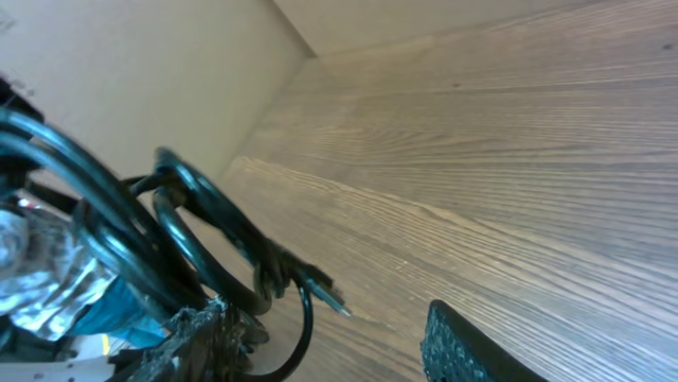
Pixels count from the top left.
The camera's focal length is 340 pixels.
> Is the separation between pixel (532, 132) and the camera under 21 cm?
no
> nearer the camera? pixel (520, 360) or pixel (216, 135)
Pixel (520, 360) is closest.
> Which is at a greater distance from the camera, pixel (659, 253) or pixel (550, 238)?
Probably pixel (550, 238).
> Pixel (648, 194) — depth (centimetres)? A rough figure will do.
Its depth is about 32 cm.
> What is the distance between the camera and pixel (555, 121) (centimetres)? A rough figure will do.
Pixel (555, 121) sits about 42 cm away.
